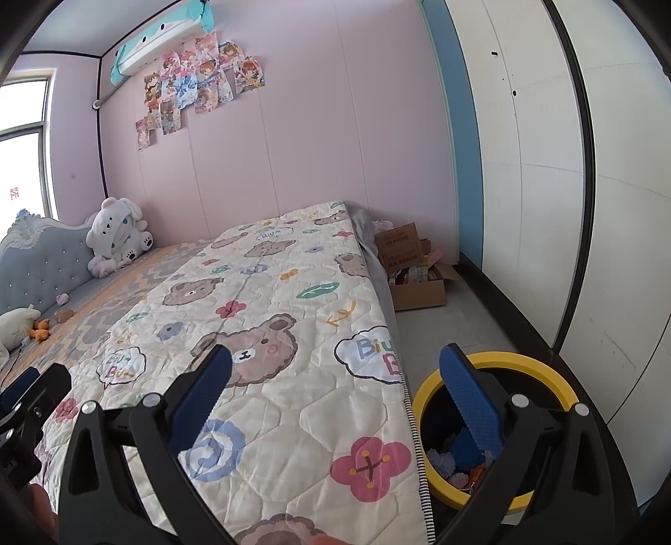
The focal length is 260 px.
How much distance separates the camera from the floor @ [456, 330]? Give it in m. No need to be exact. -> Approx. 1.2 meters.
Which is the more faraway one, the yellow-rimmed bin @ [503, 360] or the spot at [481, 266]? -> The spot at [481, 266].
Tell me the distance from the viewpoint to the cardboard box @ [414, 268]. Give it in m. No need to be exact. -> Approx. 1.6 meters.
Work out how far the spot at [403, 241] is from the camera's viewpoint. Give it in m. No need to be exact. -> Approx. 1.5 meters.
